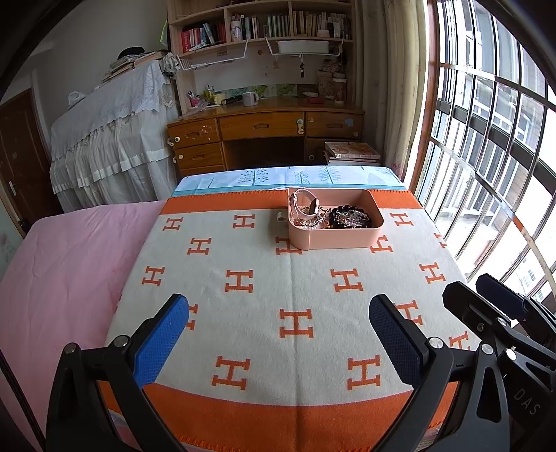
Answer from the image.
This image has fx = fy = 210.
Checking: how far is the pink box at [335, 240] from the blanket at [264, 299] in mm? 156
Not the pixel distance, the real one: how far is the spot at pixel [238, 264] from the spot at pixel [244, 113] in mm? 1005
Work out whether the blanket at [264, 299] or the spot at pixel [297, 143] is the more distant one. spot at pixel [297, 143]
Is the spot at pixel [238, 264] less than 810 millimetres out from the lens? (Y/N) Y
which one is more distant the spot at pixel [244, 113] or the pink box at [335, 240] spot at pixel [244, 113]
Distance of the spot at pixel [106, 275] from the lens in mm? 513
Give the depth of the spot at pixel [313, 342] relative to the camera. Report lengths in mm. 258
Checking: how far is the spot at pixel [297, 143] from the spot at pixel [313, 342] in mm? 1346
